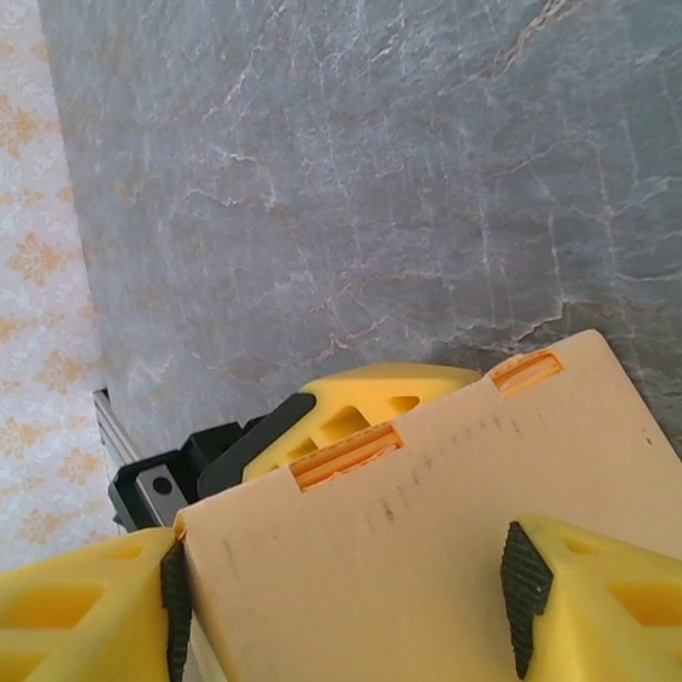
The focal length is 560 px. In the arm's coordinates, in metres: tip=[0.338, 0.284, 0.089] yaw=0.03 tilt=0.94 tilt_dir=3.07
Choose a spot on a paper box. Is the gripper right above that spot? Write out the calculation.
Paper box: pixel (446, 527)
Spot straight below the gripper: (354, 545)
Error right in the picture: about 0.007 m
Error up in the picture: about 0.002 m
Picture right, in the arm's axes = (cos(yaw), sin(yaw)) = (cos(0.03), sin(0.03)) = (1.000, 0.030)
Picture up, in the arm's axes = (-sin(yaw), cos(yaw)) = (-0.030, 1.000)
Move = error right * picture right + error up * picture up = 0.007 * (1.000, 0.030) + 0.002 * (-0.030, 1.000) = (0.007, 0.002) m
Target = tip + move = (0.338, 0.284) + (0.007, 0.002) = (0.345, 0.286) m
Length of the move = sqrt(0.007^2 + 0.002^2) = 0.007 m
Lined up (within 0.02 m)? 0.007 < 0.02, so yes
